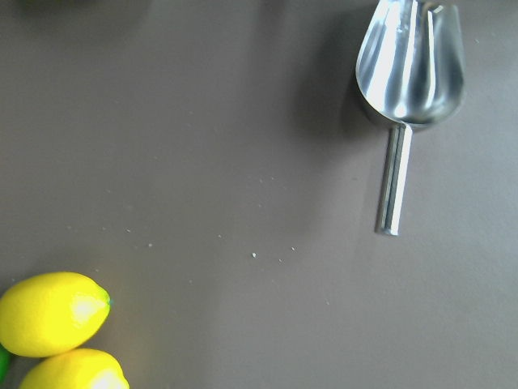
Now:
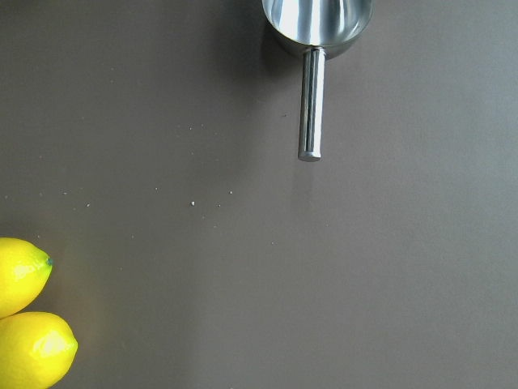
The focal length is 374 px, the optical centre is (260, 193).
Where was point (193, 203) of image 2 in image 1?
[254, 254]
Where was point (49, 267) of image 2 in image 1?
[108, 307]
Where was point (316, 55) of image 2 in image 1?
[402, 132]
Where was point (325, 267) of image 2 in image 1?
[378, 336]
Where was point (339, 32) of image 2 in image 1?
[425, 108]
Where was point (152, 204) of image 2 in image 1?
[214, 252]
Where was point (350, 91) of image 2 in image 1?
[424, 162]
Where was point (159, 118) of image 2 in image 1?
[231, 166]
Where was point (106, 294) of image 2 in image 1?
[157, 336]
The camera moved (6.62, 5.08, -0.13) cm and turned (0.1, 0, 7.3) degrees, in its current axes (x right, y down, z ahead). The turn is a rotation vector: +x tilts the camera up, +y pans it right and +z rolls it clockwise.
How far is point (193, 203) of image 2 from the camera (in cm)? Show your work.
In image 1: (254, 254)
Lens distortion: small
Without the rotation = (254, 254) rotated by (-0.1, 0, -7.3) degrees = (262, 255)
Disparity in x = 262 - 193 = 69 px
Pixels from centre = 262 - 260 = 2 px
Depth = (focal length × move right - pixels from centre × move ahead) / disparity = (374 × 6.62 - 2 × (-0.13)) / 69 = (2475.88 - (-0.26)) / 69 = 2476.14 / 69 = 35.9 cm
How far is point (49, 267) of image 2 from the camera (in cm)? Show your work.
In image 1: (108, 307)
Lens distortion: small
Without the rotation = (108, 307) rotated by (-0.1, 0, -7.3) degrees = (124, 326)
Disparity in x = 124 - 49 = 75 px
Pixels from centre = 124 - 260 = -136 px
Depth = (focal length × move right - pixels from centre × move ahead) / disparity = (374 × 6.62 - (-136) × (-0.13)) / 75 = (2475.88 - 17.68) / 75 = 2458.2 / 75 = 32.8 cm
